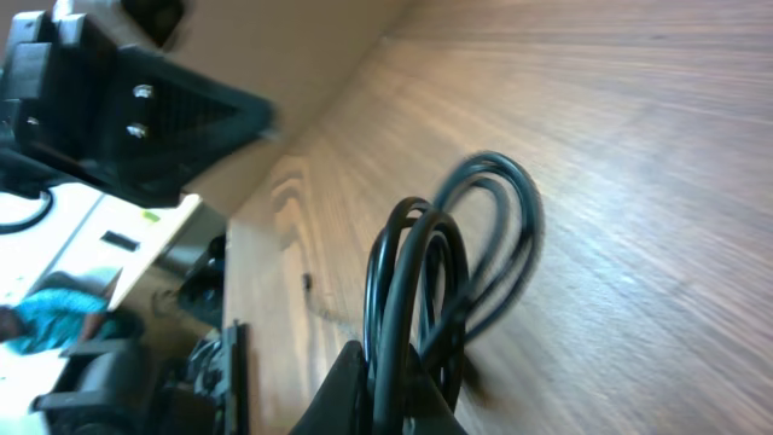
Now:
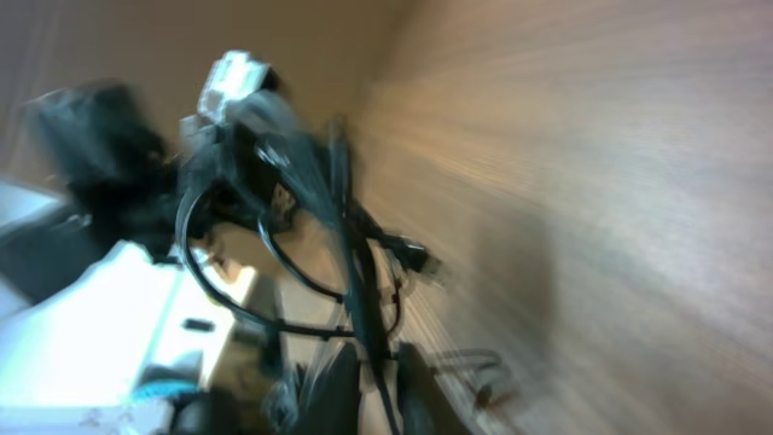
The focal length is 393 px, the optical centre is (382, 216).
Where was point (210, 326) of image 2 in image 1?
[136, 246]
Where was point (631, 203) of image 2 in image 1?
[724, 261]
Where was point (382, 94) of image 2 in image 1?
[395, 50]
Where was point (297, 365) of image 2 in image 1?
[235, 320]
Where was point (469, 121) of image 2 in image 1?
[507, 107]
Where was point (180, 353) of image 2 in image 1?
[93, 267]
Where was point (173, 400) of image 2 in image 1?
[84, 343]
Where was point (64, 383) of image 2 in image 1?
out of view
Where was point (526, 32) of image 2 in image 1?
[601, 25]
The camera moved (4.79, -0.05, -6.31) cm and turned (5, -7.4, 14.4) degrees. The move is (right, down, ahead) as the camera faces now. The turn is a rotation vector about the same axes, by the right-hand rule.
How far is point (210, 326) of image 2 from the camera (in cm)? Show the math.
Same point in image 1: (136, 246)
Lens distortion: small
Without the rotation = (136, 246) rotated by (-5, 7.4, -14.4) degrees = (216, 329)
Parallax in x = 216 - 210 = 6 px, too small to triangulate
Depth by eye ≈ 252.6 cm
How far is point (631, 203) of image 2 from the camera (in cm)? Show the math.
Same point in image 1: (724, 261)
Lens distortion: small
Without the rotation = (724, 261) rotated by (-5, 7.4, -14.4) degrees = (832, 198)
Parallax in x = 832 - 631 = 201 px
Pixels from centre = 832 - 382 = 450 px
Depth = (focal length × move right - pixels from centre × move ahead) / parallax = (393 × 4.79 - 450 × (-6.31)) / 201 = (1882.47 - (-2839.5)) / 201 = 4721.97 / 201 = 23.5 cm
